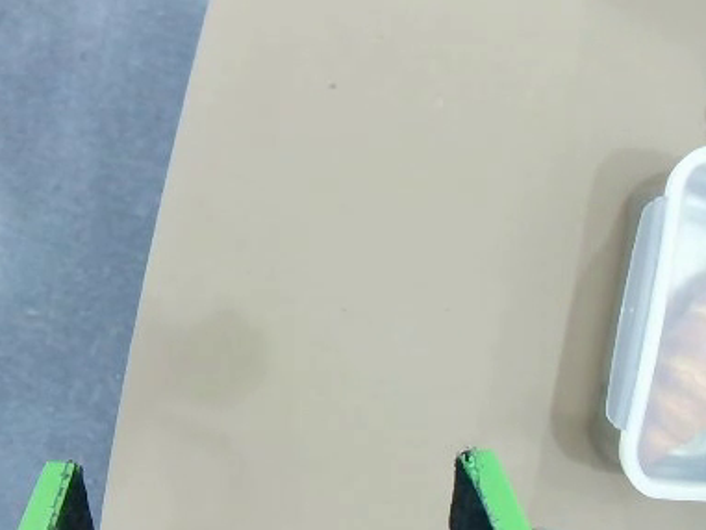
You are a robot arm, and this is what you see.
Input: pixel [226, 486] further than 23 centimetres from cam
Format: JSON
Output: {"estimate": true}
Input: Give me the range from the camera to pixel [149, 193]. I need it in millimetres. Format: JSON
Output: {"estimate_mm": 1157}
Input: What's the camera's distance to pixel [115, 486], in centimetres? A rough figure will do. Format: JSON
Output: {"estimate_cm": 34}
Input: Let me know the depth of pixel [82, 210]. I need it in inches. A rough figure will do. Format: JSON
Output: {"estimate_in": 45}
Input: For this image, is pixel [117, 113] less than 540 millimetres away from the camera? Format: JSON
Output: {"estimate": false}
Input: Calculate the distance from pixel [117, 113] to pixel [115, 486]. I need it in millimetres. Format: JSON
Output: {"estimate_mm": 950}
